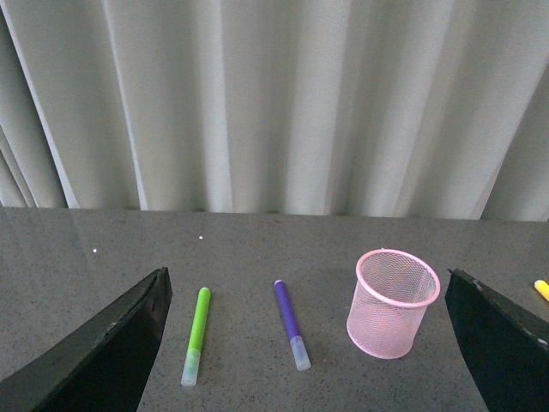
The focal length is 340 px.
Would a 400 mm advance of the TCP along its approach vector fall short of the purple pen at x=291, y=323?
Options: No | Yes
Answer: No
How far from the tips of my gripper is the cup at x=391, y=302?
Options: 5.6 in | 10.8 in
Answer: 10.8 in
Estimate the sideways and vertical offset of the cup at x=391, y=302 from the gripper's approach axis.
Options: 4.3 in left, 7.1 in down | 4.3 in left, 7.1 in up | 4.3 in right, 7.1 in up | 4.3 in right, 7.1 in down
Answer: 4.3 in right, 7.1 in down
